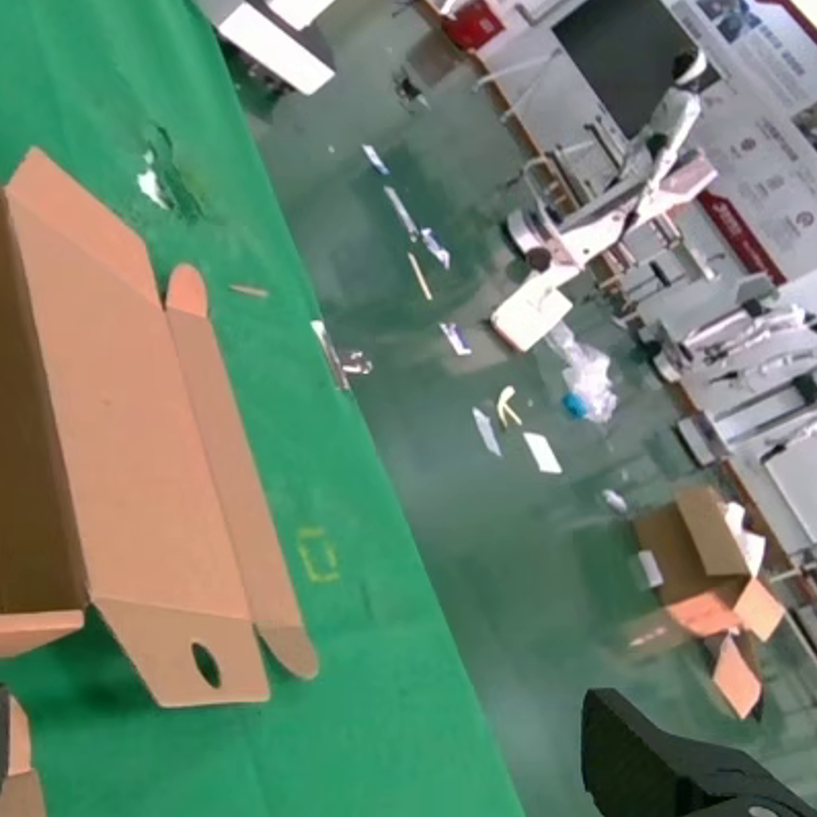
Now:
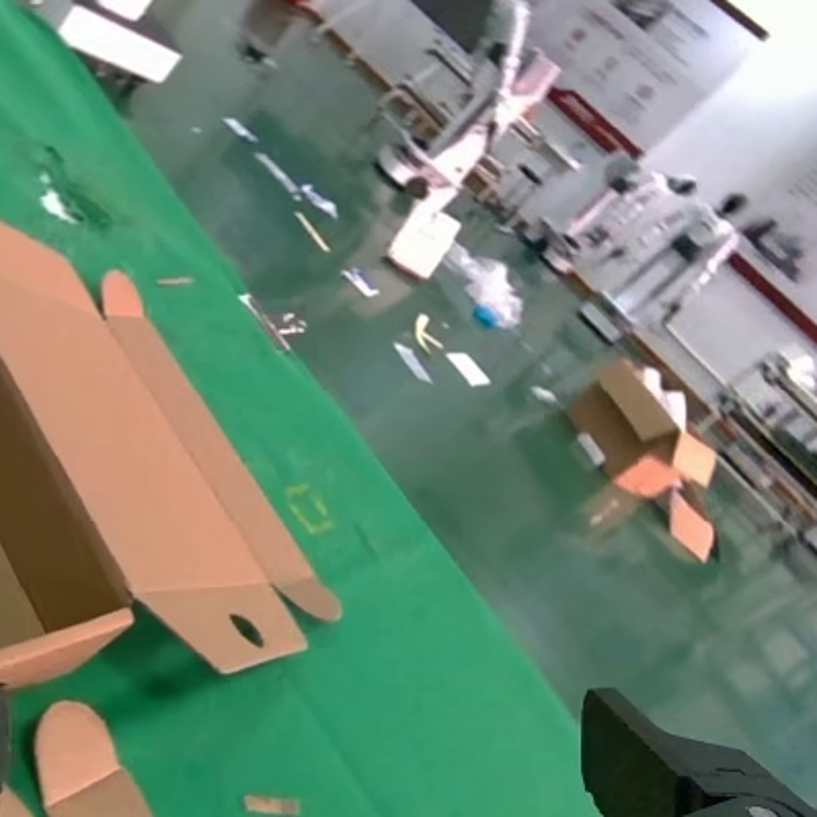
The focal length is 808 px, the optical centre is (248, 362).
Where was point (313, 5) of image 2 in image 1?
[481, 54]
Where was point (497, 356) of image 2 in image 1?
[576, 448]
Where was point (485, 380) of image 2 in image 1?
[557, 469]
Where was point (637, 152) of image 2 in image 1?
[780, 278]
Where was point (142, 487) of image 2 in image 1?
[143, 489]
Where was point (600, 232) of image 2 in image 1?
[719, 350]
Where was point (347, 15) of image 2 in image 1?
[513, 72]
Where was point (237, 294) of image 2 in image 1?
[310, 319]
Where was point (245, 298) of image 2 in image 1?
[316, 325]
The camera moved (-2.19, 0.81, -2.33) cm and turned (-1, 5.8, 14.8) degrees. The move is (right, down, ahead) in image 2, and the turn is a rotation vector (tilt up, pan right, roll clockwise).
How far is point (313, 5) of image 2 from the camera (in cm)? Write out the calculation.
Same point in image 1: (481, 54)
Lens distortion: small
Corrected for the turn = (481, 54) rotated by (1, -5.8, -14.8) degrees = (311, 5)
Parallax in x = 311 - 313 = -2 px, too small to triangulate
Estimated depth ≈ 796.4 cm
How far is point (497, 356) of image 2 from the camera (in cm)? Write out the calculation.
Same point in image 1: (576, 448)
Lens distortion: small
Corrected for the turn = (576, 448) rotated by (1, -5.8, -14.8) degrees = (494, 358)
Parallax in x = 494 - 497 = -3 px, too small to triangulate
Estimated depth ≈ 440.2 cm
